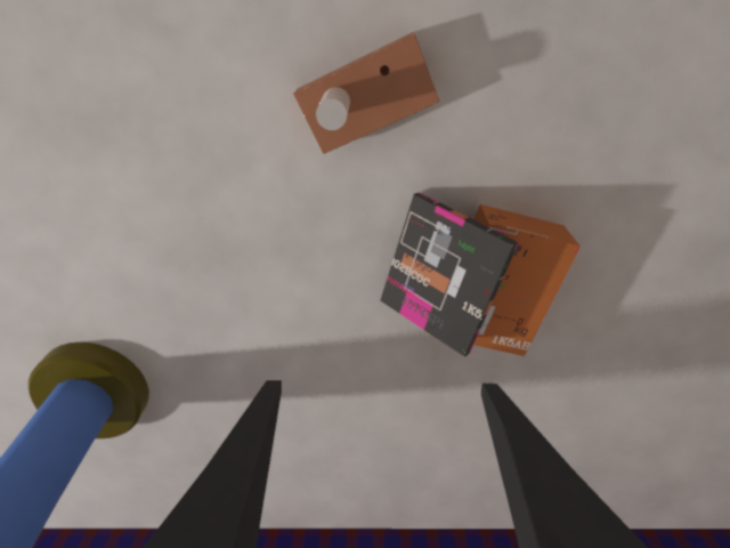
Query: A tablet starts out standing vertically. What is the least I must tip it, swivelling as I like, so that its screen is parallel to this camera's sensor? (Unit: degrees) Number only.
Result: 61
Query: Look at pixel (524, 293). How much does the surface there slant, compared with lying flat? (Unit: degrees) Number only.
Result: 0
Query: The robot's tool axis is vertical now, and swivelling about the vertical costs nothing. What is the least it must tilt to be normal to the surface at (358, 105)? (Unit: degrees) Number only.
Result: 0
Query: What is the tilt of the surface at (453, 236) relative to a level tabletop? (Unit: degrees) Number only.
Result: 39
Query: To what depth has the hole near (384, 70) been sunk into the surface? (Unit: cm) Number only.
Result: 0.8
